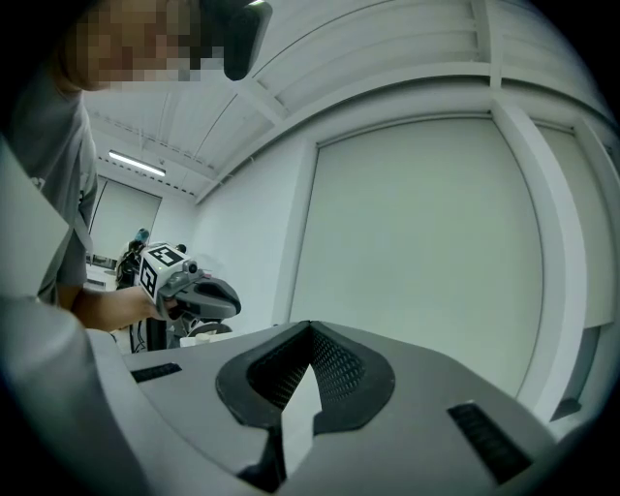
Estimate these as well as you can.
**Question:** How much more distant from the viewpoint is the spot at pixel (x=241, y=145) than the spot at pixel (x=409, y=328) in cm?
**Answer:** 103.5

**Question:** Estimate the distance that separates the spot at pixel (x=391, y=166) and the spot at pixel (x=241, y=145). [cm]
**Answer:** 184.8

**Question:** Report the depth value at the spot at pixel (x=281, y=176). [cm]
**Answer:** 118.0

